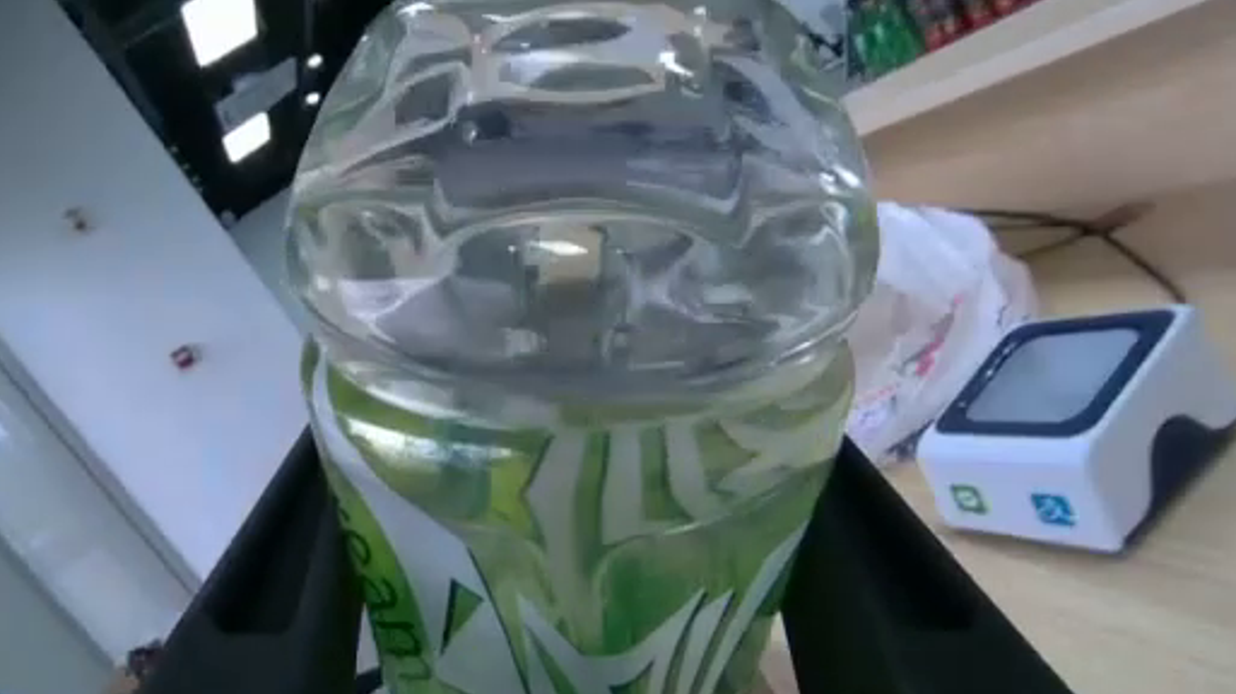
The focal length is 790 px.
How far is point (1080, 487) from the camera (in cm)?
34.8
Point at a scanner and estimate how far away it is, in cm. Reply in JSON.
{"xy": [1078, 430], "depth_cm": 34.8}
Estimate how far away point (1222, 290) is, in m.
0.468
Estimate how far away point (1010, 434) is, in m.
0.375
